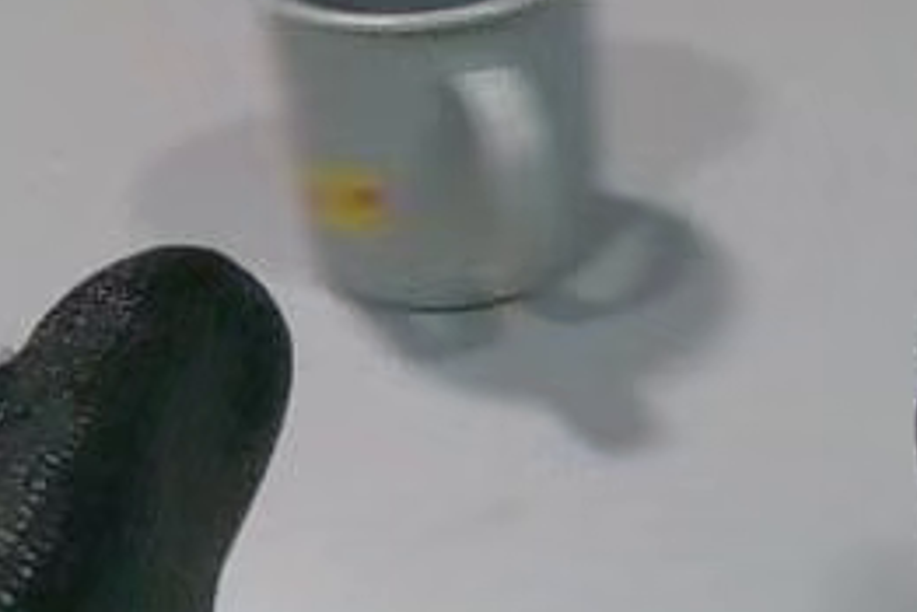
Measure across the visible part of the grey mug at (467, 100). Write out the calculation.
Physical span ~ 7.2 cm
Opposite edges: (285, 111), (596, 93)
Span in the image = sqrt((596 - 285)**2 + (111 - 93)**2) = 312 px
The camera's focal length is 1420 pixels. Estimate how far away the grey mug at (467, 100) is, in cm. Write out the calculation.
Depth = focal length * physical span / span in the image = 1420 * 7.2 / 312 = 32.8 cm
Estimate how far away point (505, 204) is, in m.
0.293
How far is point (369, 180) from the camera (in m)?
0.323
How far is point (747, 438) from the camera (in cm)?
29.7
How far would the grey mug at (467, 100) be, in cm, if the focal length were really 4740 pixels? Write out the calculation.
Depth = focal length * physical span / span in the image = 4740 * 7.2 / 312 = 109.4 cm
